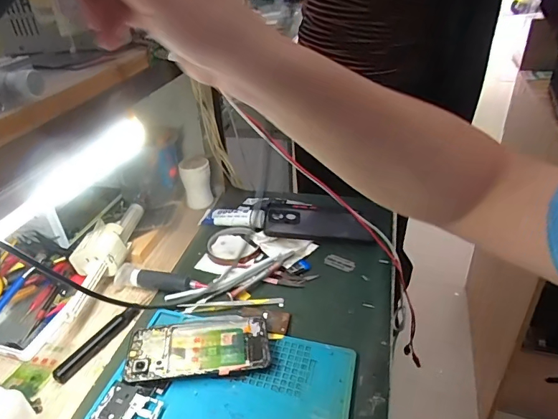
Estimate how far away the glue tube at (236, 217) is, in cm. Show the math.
Edge pixels: (204, 214), (264, 219)
Real span parallel to the image plane ≈ 10.1 cm
Apparent span = √((264 − 204)² + (219 − 214)²) = 60 px
Focal length ≈ 400 px
Distance from the camera = focal length × real span ÷ apparent span = 400 × 10.1 ÷ 60 = 67.3 cm
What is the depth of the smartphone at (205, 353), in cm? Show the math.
Edge pixels: (127, 354), (268, 343)
Real span parallel to the image plane ≈ 16.2 cm
Apparent span = √((268 − 127)² + (354 − 343)²) = 141 px
Distance from the camera = focal length × real span ÷ apparent span = 400 × 16.2 ÷ 141 = 46.0 cm
